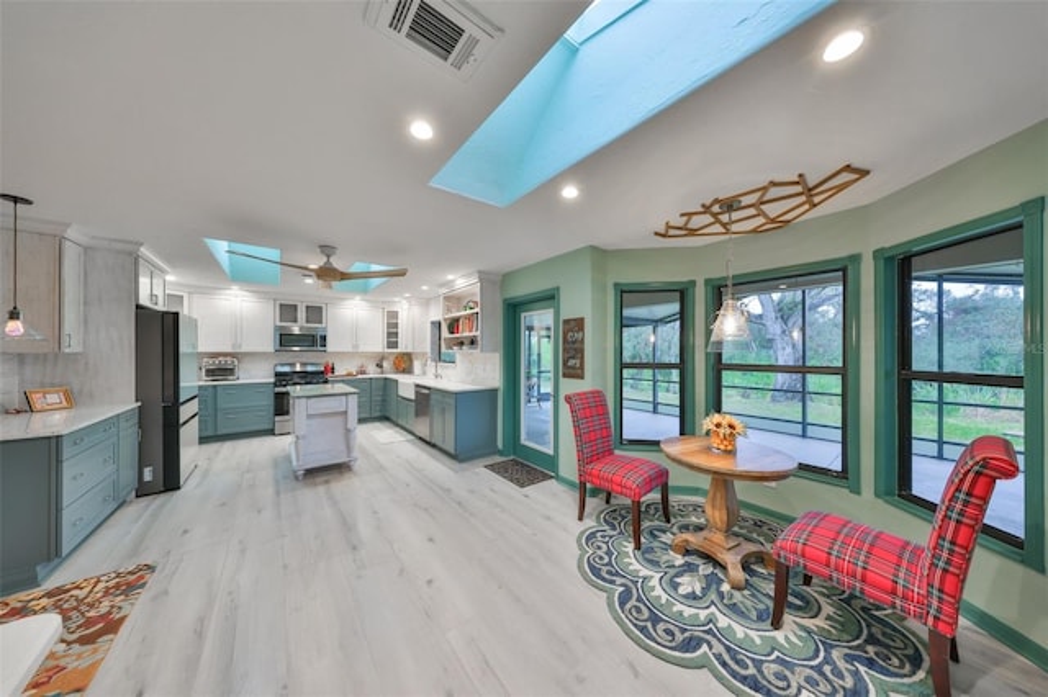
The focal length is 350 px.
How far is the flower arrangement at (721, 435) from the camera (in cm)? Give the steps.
Edges: (703, 428), (746, 428)
Real span ≈ 31.0 cm
Span in pixels = 746 - 703 = 43 px
Depth = focal length × real span / span in pixels = 350 × 31.0 / 43 = 252.3 cm
